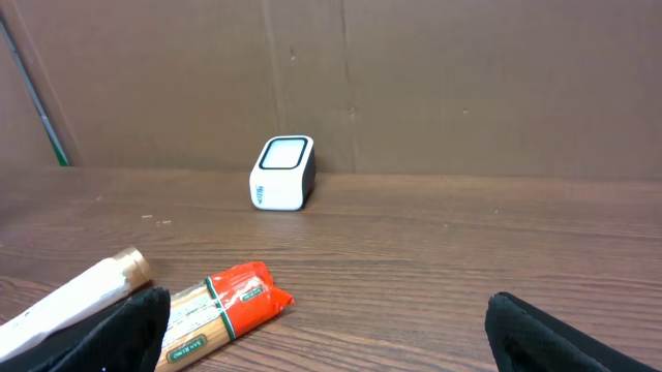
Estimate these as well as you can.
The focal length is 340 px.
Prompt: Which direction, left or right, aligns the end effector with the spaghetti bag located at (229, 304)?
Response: left

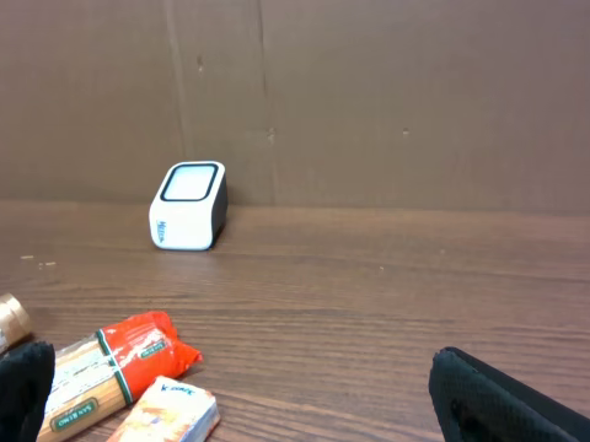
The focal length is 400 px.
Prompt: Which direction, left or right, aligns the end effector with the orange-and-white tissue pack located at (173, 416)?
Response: left

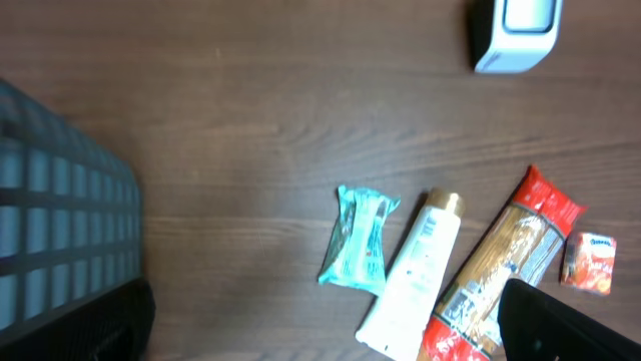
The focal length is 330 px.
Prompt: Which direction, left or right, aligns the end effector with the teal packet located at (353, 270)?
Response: right

